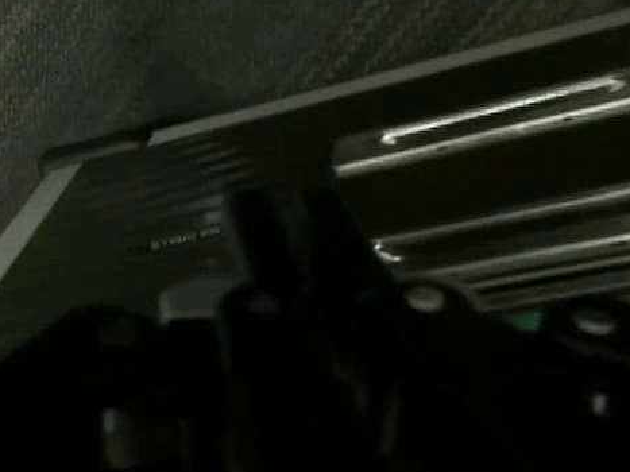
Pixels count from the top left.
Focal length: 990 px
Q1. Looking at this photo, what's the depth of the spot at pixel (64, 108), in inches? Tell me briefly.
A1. 37.4 in.

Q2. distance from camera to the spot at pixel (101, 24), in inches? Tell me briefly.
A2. Depth: 35.9 in.

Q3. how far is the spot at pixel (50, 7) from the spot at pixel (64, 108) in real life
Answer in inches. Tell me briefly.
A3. The distance is about 3.9 in.

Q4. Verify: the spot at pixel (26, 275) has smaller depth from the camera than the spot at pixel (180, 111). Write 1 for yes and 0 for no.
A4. 1

